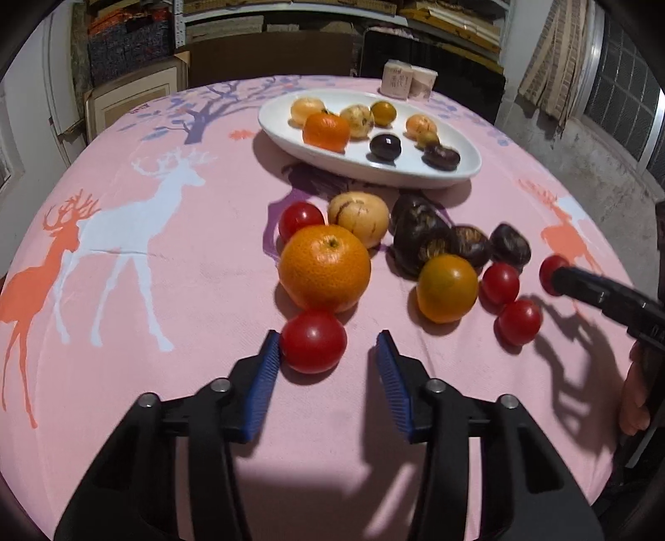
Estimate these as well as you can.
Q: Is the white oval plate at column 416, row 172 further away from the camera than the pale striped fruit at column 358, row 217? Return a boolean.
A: True
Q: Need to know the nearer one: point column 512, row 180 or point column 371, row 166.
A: I'd say point column 371, row 166.
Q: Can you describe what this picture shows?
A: A black gripper reaches over a pink tablecloth printted with deer and trees, where small red, orange, pale and dark round fruits sit on the table and on a white plate, with another black tool held by a hand on the right.
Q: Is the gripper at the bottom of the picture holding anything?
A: Its jaws are open with a round red tomato between their tips, close to the left one, but it isn't clearly gripped.
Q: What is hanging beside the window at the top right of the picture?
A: It is a light-coloured patterned curtain.
